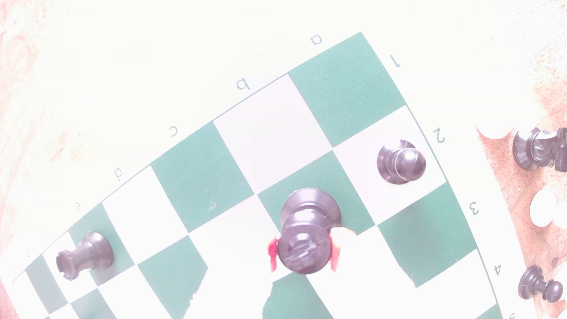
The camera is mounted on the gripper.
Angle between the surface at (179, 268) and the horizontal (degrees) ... 0°
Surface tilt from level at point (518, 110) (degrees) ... 2°
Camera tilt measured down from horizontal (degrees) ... 83°
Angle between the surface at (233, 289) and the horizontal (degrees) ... 0°
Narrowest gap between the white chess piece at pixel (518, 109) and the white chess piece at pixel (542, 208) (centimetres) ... 3.1 centimeters
